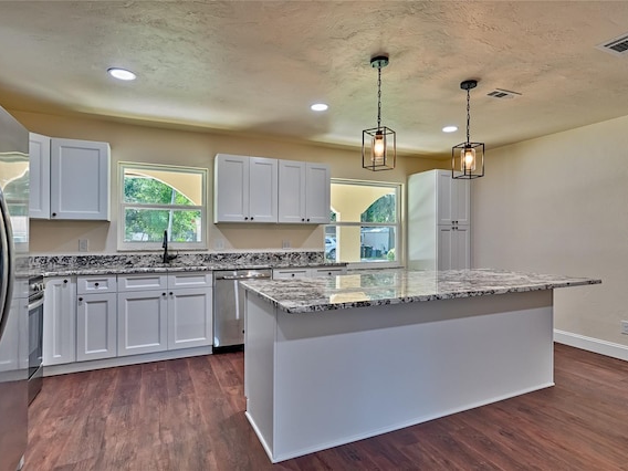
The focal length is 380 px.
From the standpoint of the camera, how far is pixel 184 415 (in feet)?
8.23

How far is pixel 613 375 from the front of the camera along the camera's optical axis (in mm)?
3225

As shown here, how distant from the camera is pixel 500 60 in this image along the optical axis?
2499 millimetres

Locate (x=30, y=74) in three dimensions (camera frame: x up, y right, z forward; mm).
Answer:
(1180, -2081, 2779)

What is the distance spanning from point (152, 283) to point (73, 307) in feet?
2.14

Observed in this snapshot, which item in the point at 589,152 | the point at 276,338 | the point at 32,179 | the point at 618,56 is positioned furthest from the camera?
the point at 589,152

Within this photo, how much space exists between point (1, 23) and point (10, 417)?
2.06 metres

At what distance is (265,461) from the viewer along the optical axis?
2.01 metres

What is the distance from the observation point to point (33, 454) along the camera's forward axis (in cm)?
207

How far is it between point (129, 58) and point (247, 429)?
252 centimetres

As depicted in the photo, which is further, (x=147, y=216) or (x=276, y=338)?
(x=147, y=216)

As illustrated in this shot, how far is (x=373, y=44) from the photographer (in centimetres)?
231

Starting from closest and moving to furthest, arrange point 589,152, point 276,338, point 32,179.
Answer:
point 276,338 < point 32,179 < point 589,152

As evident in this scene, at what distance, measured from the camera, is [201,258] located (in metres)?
4.27

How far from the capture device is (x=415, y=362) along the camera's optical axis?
2.38m

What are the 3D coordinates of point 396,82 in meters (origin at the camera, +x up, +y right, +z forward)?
(1.17, 0.63, 2.88)

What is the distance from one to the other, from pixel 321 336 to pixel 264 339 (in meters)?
0.33

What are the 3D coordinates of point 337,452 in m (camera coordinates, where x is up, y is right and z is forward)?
(-1.21, 0.13, 2.09)

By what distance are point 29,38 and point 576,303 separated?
17.3 ft

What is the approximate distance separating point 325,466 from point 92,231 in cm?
327

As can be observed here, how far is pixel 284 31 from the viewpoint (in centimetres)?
217

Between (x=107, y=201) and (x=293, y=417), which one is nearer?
(x=293, y=417)
